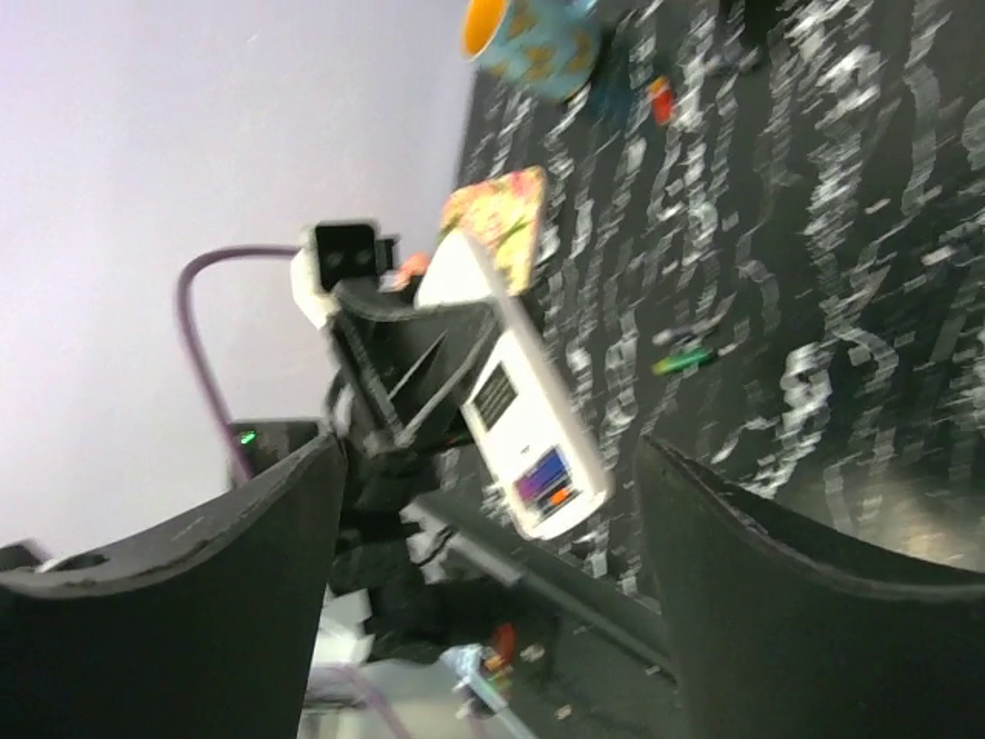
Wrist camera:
How far should the hand move laterally to line up with the small white-backed remote control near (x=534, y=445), in centimetres? Right by 1.6 cm
How far are the gripper fingertips from the green battery, in centimetres? 32.7 cm
Give the along-axis distance from the fingertip plane to the small white-backed remote control. Answer in centimetres. 5.1 cm
